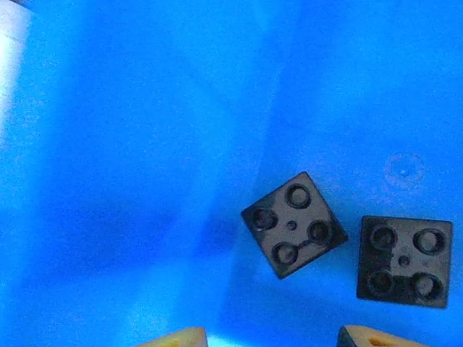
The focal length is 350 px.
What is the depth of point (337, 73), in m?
0.154
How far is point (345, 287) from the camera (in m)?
0.148
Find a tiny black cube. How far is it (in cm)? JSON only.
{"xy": [294, 226], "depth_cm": 13.6}
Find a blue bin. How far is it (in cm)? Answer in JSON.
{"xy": [161, 113], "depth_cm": 17.1}
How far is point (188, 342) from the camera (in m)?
0.080
